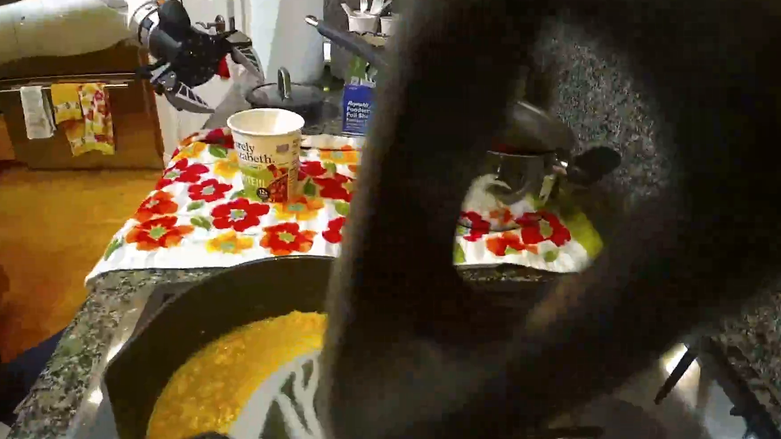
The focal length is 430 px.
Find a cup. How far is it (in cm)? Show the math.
Location: (277, 178)
Opposite edges: (262, 200), (266, 108)
Size in the image = √((266 - 262)² + (200 - 108)²) = 92 px
Real size ≈ 11.8 cm
Distance = focal length · real size / size in the image = 430 · 11.8 / 92 = 55.2 cm
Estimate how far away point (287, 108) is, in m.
0.757
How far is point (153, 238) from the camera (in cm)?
45.2
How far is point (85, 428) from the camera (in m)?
0.270
